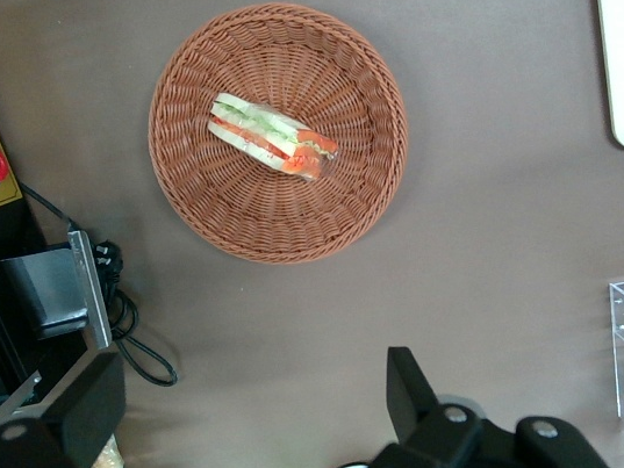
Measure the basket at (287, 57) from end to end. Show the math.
Real size ~ 29.3 cm
Edge pixels: (277, 4), (277, 263)
Size in pixels = 263 - 4 = 259 px
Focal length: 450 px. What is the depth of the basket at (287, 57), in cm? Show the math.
Depth = focal length * real size / size in pixels = 450 * 29.3 / 259 = 50.9 cm
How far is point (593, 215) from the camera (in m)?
0.584
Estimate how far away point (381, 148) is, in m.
0.534
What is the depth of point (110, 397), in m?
0.133
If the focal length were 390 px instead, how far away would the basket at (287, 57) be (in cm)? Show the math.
Depth = focal length * real size / size in pixels = 390 * 29.3 / 259 = 44.1 cm
